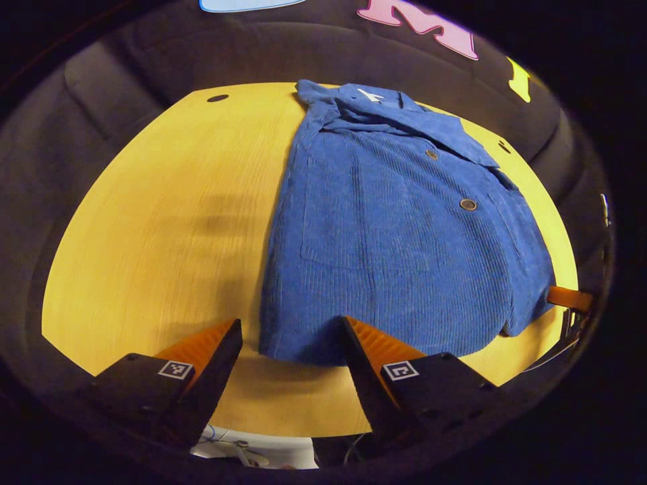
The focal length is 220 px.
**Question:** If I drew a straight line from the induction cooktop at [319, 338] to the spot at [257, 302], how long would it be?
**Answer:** can't see any induction cooktop

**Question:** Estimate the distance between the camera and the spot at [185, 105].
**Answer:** ~0.342 m

